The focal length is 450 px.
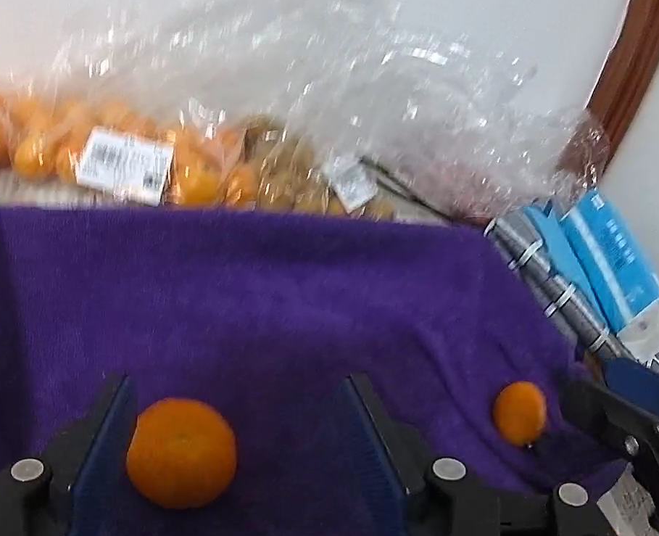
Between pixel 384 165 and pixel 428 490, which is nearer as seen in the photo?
pixel 428 490

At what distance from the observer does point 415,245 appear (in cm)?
29.7

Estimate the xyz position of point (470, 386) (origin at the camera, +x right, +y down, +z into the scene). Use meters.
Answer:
(0.085, 0.068, 0.246)

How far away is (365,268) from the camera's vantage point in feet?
0.93

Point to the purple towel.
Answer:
(231, 315)

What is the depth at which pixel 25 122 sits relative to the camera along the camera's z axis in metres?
0.23

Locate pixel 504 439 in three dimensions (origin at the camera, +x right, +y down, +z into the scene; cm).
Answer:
(10.3, 9.4, 22.5)

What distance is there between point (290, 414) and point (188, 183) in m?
0.15

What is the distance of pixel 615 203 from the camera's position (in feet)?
1.97

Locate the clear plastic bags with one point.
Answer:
(114, 151)

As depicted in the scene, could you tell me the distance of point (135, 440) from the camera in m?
0.13

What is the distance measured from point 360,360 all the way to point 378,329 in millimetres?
28

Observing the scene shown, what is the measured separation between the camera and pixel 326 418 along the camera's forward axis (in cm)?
19.9

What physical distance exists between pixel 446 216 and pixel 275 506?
0.26m

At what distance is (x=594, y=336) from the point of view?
11.18 inches

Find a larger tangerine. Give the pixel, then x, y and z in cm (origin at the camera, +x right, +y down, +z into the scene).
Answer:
[180, 451], at (-4.7, 6.1, 13.3)

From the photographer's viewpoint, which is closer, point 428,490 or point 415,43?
point 428,490

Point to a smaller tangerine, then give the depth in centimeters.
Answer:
[521,411], 22.1 centimeters

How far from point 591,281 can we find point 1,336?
453 mm

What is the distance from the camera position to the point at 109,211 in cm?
19.5

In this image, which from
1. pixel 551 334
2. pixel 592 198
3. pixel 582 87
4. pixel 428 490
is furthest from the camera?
pixel 582 87
